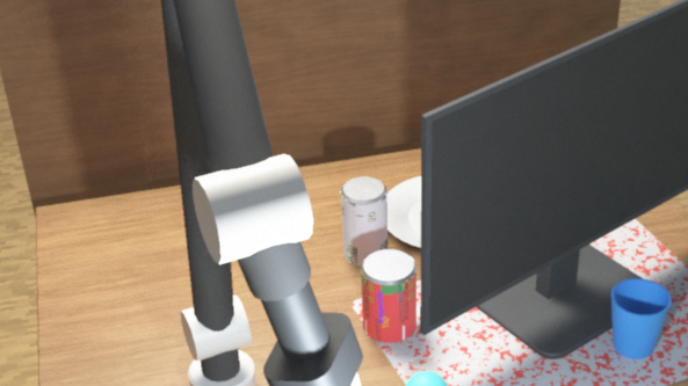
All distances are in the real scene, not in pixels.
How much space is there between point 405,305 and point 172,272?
380 mm

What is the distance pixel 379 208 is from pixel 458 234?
26.1 centimetres

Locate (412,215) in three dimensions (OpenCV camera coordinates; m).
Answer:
(0.106, 0.034, 1.828)

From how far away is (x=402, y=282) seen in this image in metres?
1.536

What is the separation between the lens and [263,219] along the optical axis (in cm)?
84.7

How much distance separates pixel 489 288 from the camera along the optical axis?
1525 mm

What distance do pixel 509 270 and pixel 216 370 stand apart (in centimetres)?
40.0

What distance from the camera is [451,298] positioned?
1.485m

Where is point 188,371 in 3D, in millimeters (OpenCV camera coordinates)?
(-202, 232, 1521)

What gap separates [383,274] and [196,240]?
304mm

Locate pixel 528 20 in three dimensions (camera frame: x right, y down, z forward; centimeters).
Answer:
(30.3, -28.4, 195.3)

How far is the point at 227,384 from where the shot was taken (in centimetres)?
149.4

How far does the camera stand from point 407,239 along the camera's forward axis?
1.760 m

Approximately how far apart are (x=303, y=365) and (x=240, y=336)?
21.09 inches

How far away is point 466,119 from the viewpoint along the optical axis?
1.344 metres

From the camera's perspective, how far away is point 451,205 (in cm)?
139.9

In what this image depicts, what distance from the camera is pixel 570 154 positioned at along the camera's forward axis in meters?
1.500

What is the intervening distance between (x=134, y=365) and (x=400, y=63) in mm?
690
